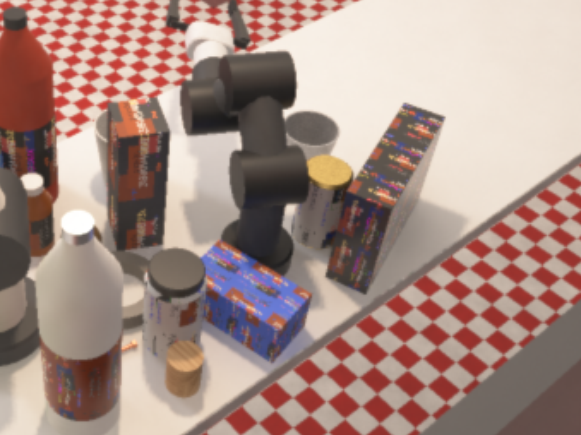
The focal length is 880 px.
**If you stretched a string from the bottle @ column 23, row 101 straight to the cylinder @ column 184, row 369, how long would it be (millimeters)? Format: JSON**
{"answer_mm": 390}

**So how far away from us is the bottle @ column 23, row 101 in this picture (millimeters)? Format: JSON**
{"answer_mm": 1075}

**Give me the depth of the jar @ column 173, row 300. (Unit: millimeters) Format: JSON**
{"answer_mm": 1001}

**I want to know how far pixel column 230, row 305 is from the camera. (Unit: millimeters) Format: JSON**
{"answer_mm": 1087}

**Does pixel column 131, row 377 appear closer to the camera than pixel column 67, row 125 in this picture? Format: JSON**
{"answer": true}

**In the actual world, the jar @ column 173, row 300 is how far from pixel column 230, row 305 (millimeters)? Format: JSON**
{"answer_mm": 104}

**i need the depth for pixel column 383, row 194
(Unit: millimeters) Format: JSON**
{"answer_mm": 1112}

